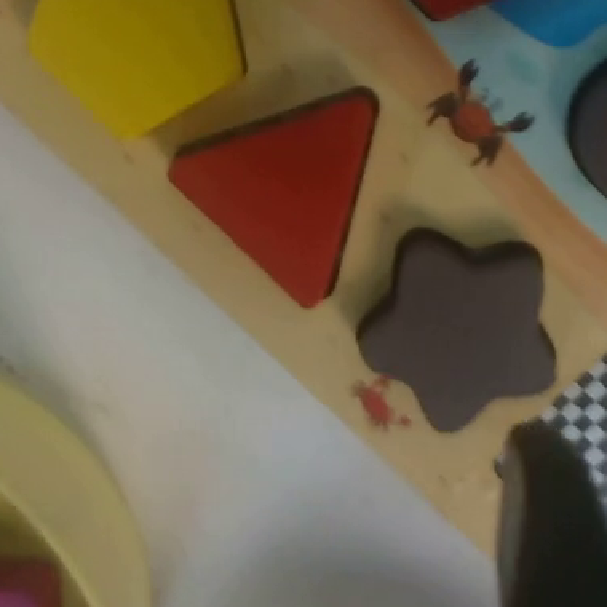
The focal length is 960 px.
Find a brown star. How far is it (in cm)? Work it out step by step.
Pixel: (459, 329)
Opposite edges: (361, 319), (553, 347)
Apparent span = sqrt((553 - 361)^2 + (347 - 319)^2) = 194 px
True span: about 3.5 cm
Depth = focal length * true span / apparent span = 960 * 3.5 / 194 = 17.3 cm
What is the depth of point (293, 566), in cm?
19.6
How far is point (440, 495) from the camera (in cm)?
18.7
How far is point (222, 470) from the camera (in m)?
0.193
